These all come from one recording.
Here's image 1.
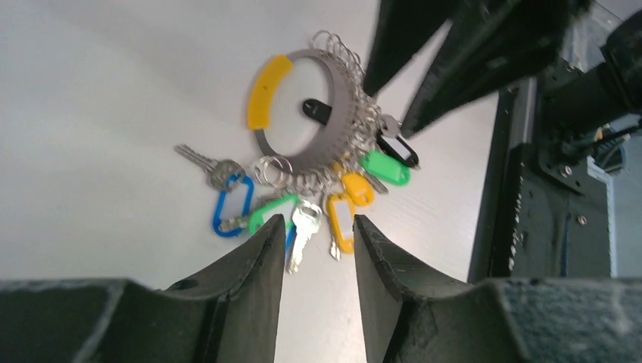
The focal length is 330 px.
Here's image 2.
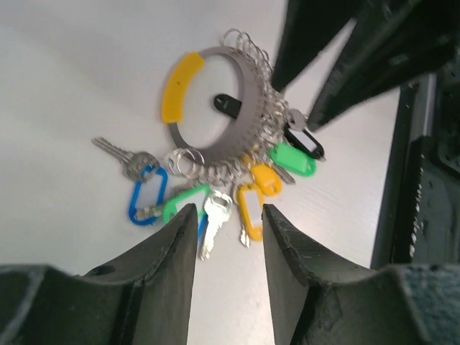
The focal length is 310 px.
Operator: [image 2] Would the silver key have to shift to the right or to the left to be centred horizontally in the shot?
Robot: right
